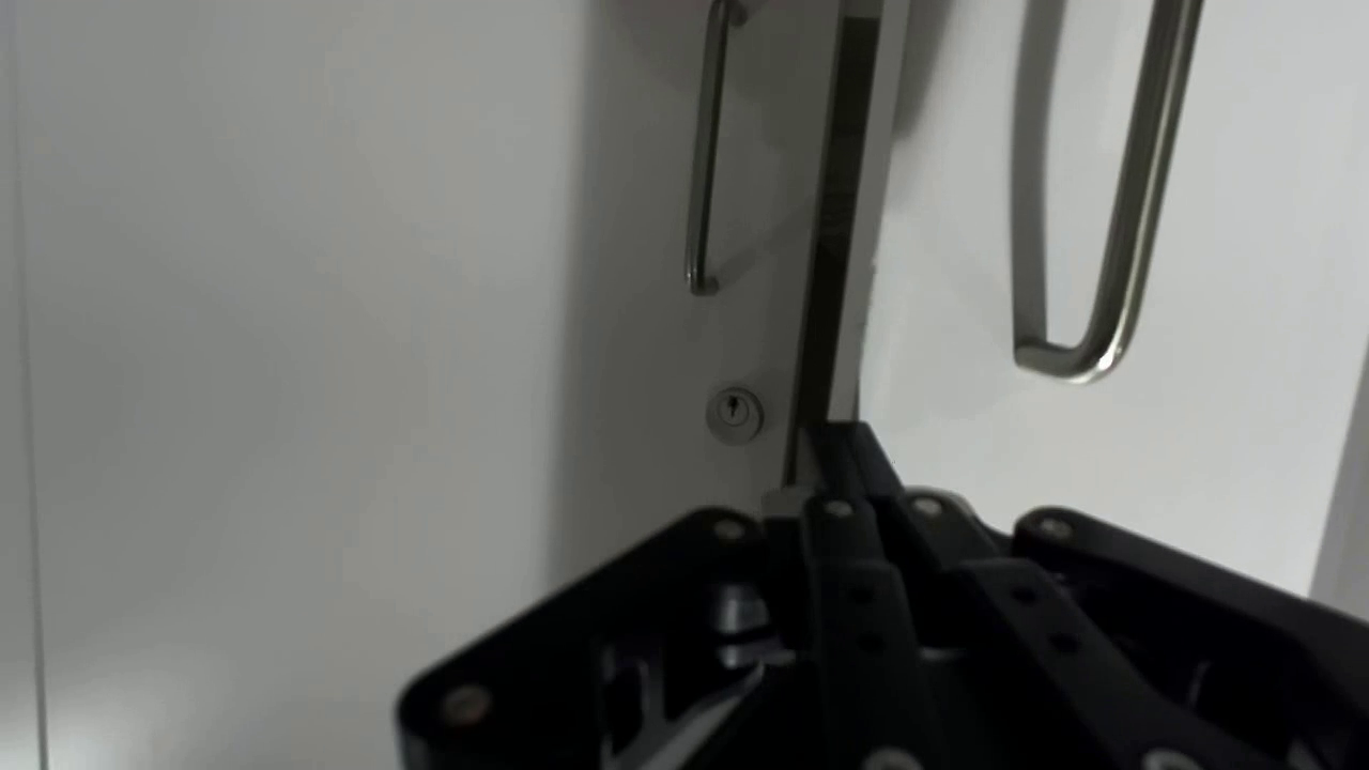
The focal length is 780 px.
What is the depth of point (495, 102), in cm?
32.3
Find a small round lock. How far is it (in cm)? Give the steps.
Position in the image: (738, 417)
Edges: (735, 385), (735, 444)
Apparent size = 444 − 385 = 59 px
Real size ≈ 2.5 cm
Depth = focal length × real size ÷ apparent size = 780 × 2.5 ÷ 59 = 33.1 cm
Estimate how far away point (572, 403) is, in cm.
34.2
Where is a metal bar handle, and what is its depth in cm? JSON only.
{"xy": [705, 149], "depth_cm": 29.7}
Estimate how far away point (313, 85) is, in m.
0.34
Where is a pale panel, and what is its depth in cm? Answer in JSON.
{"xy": [344, 344], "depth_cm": 36.1}
